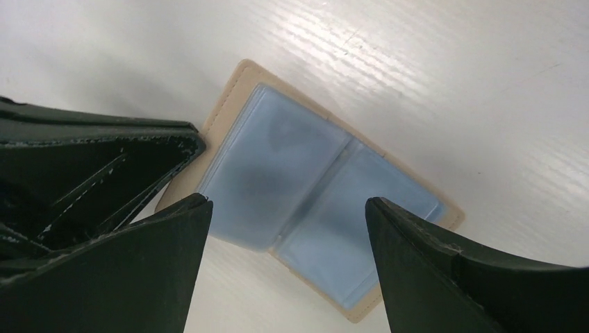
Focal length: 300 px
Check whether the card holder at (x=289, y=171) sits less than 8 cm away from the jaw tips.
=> Yes
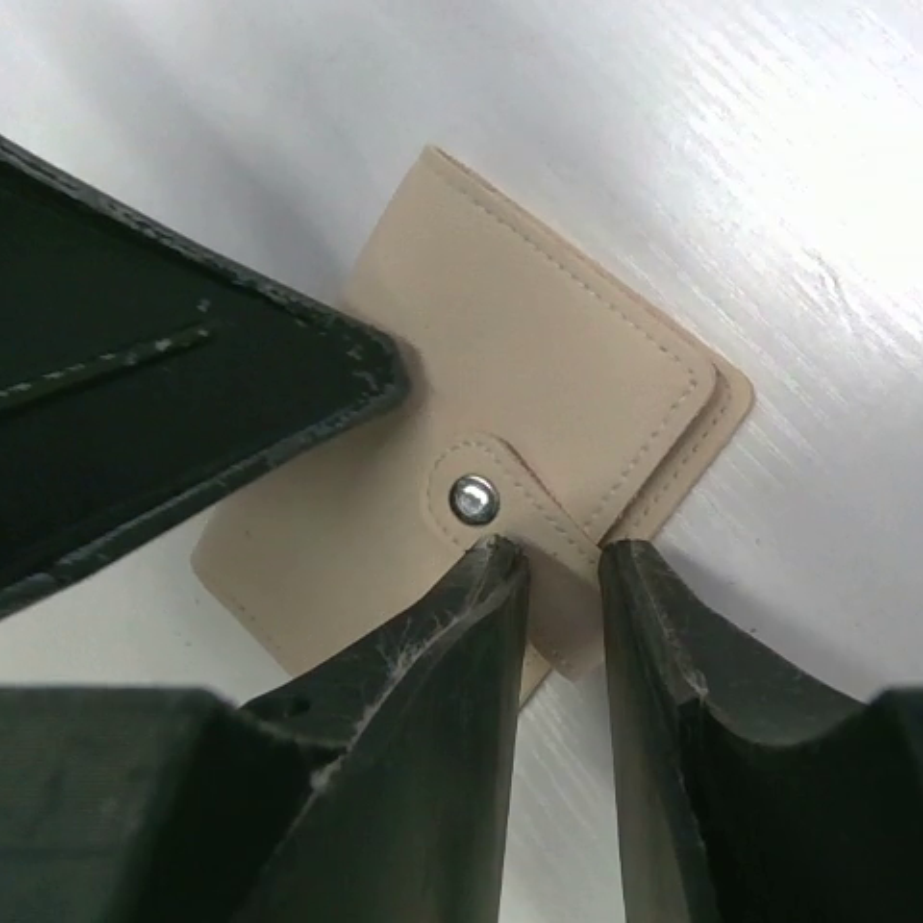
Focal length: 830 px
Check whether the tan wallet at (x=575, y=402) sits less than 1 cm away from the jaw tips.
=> No
